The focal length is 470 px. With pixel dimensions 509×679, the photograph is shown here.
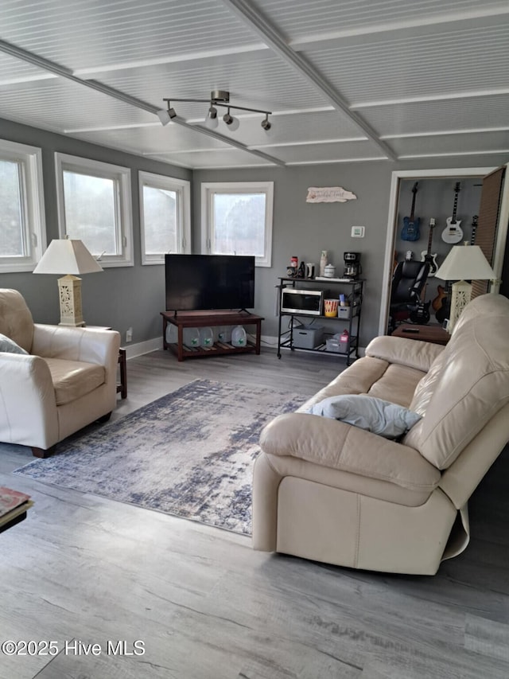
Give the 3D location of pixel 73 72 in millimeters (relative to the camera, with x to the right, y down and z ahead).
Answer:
(-1052, -1548, 2703)

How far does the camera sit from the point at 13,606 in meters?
1.74

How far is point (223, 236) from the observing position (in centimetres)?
634

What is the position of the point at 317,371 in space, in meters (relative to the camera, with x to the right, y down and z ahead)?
(0.70, 0.35, 5.13)

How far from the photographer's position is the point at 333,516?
6.20 feet

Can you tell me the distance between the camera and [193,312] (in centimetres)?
574

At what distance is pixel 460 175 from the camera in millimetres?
4898

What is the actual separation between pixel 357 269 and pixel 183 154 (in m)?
2.38

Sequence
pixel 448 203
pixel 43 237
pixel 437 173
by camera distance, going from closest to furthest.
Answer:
1. pixel 43 237
2. pixel 437 173
3. pixel 448 203

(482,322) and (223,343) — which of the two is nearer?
(482,322)

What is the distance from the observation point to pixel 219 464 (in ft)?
9.43

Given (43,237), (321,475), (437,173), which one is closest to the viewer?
(321,475)

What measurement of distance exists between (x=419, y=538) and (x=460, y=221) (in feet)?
21.1

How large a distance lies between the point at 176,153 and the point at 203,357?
232 centimetres

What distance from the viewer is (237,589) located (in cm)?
185

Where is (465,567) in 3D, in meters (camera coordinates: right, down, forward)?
(0.92, 0.99, 2.02)

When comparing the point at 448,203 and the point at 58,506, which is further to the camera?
the point at 448,203

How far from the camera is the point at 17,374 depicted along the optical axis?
9.19 feet

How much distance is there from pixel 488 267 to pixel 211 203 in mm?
3857

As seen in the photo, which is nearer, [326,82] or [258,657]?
[258,657]

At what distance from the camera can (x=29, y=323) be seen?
3611 mm

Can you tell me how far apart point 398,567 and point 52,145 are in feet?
14.1

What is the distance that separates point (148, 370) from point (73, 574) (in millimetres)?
3122
